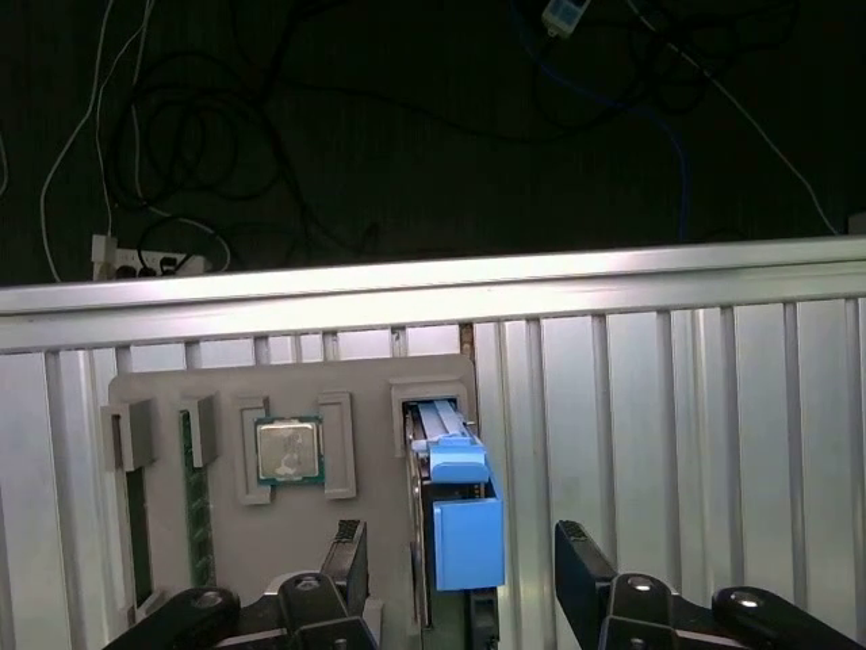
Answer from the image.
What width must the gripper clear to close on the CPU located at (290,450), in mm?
My estimate is 35 millimetres.
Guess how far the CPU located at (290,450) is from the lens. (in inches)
It's 11.5 inches away.
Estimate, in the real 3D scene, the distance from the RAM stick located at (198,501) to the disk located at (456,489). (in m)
Straight line: 0.190 metres.
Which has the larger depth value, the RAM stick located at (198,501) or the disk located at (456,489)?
The RAM stick.
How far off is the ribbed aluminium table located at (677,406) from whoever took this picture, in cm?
The depth is 32.4 centimetres.
